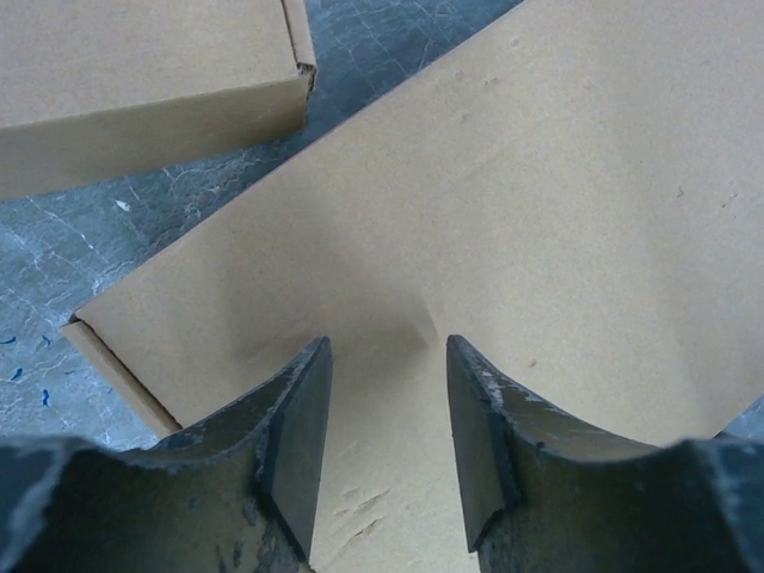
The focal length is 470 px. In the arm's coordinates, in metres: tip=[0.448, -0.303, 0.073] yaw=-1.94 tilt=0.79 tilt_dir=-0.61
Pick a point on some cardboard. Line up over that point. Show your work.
Cardboard: pixel (121, 88)
Where the gripper would land: (378, 342)
Offset right in the image ≈ -0.069 m
Offset up in the image ≈ 0.074 m
Image right, in the arm's axes = (cos(yaw), sin(yaw)) = (cos(-1.94), sin(-1.94)) = (-0.361, -0.933)
Image up, in the arm's axes = (-sin(yaw), cos(yaw)) = (0.933, -0.361)
Move = offset right × image right + offset up × image up = -0.069 × (-0.361, -0.933) + 0.074 × (0.933, -0.361) = (0.094, 0.038) m
Goal = tip + move = (0.448, -0.303) + (0.094, 0.038) = (0.542, -0.265) m
Length of the move = √(0.094² + 0.038²) = 0.101 m
Lined up before the move (within 0.02 m)? 0.101 ≥ 0.02, so no
